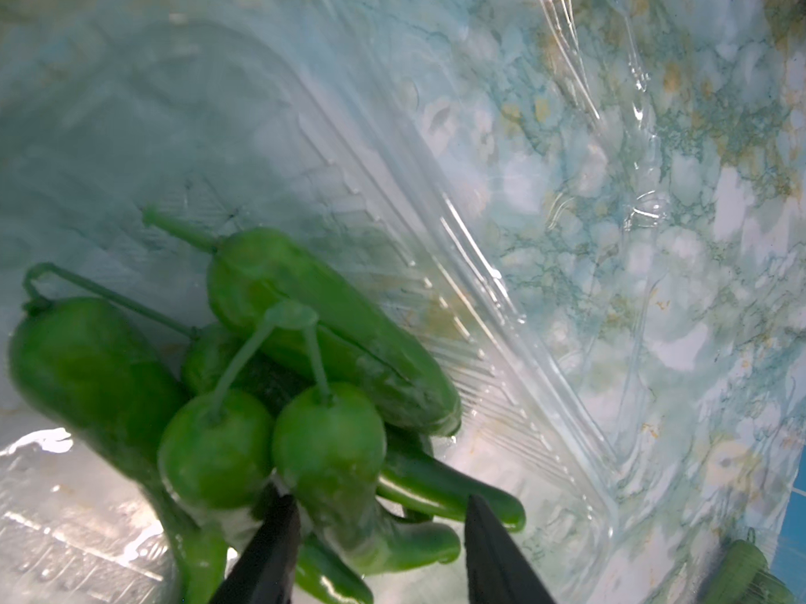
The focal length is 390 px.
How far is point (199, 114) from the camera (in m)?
0.098
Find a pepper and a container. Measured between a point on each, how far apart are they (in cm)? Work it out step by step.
Pepper: at (264, 269), depth ≈ 8.2 cm
Container: at (191, 93), depth ≈ 9.6 cm
Difference across the image ≈ 4.7 cm
Depth difference = 9.6 - 8.2 = 1.4 cm
Distance = √(difference across the image² + depth difference²) = √(4.7² + 1.4²) = 4.9 cm
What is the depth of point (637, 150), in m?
0.187
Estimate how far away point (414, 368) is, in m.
0.100
